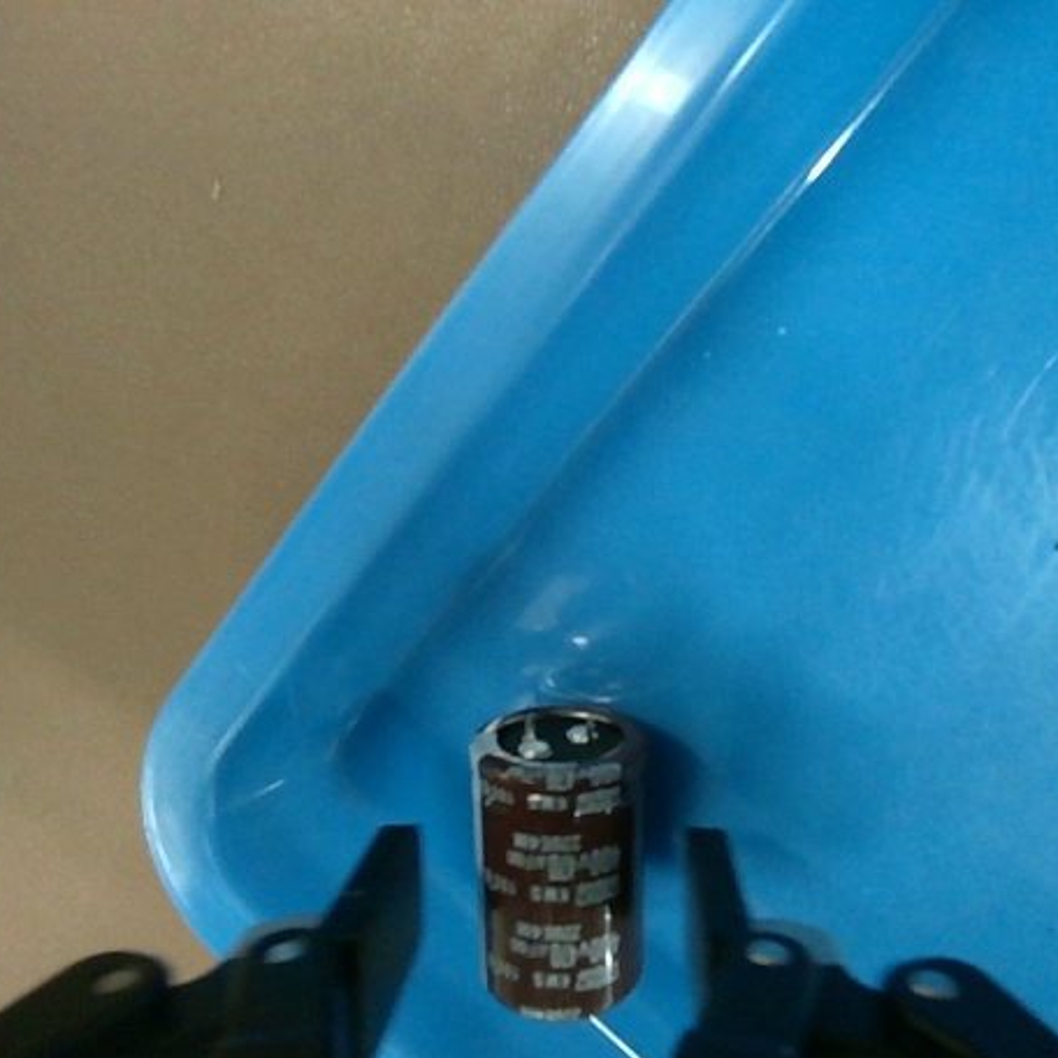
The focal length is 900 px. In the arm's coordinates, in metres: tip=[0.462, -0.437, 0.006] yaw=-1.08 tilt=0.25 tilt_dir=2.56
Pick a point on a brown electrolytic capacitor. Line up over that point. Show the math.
Brown electrolytic capacitor: at (560, 892)
Going straight down, the gripper lands at: (549, 906)
Error right in the picture ≈ 0.008 m
Error up in the picture ≈ 0.015 m
Picture right, in the arm's axes = (cos(yaw), sin(yaw)) = (cos(-1.08), sin(-1.08)) = (0.471, -0.882)
Picture up, in the arm's axes = (-sin(yaw), cos(yaw)) = (0.882, 0.471)
Move = error right × picture right + error up × picture up = 0.008 × (0.471, -0.882) + 0.015 × (0.882, 0.471) = (0.017, 0.000) m
New position = tip + move = (0.462, -0.437) + (0.017, 0.000) = (0.479, -0.437) m
Length of the move = √(0.017² + 0.000²) = 0.017 m
Lined up to begin with (within 0.02 m)? 0.017 < 0.02, so yes
